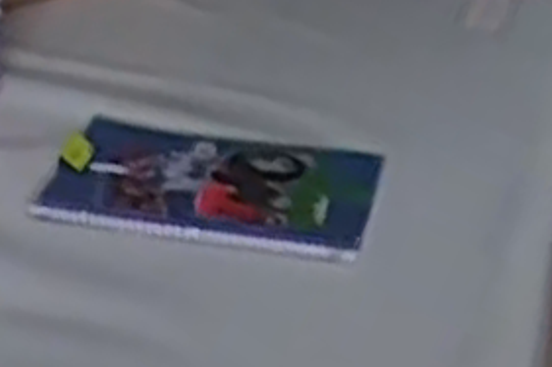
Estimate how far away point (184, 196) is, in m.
0.906
